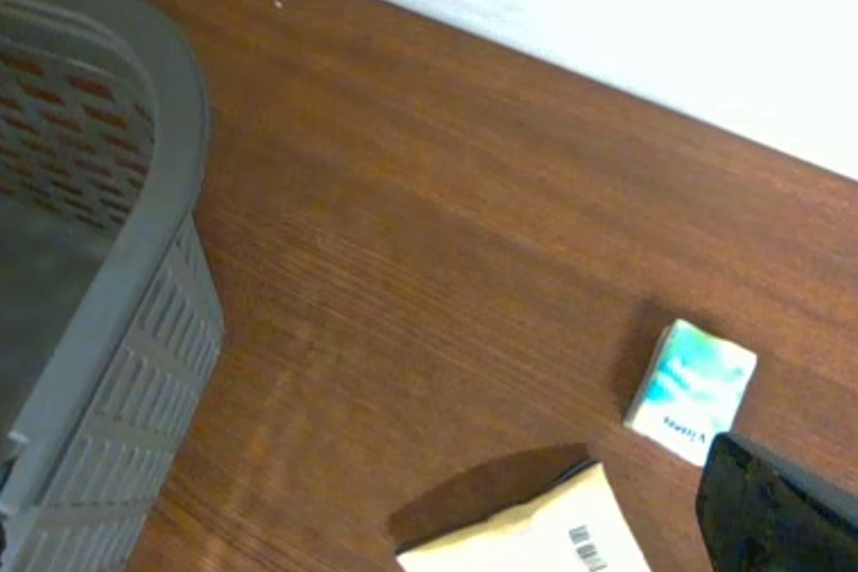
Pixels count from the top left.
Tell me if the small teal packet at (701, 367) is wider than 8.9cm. no
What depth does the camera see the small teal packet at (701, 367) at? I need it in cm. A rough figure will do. ~46cm
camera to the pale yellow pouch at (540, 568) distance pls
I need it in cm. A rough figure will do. ~42cm
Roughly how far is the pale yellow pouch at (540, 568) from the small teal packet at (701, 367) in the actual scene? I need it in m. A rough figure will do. ~0.16m
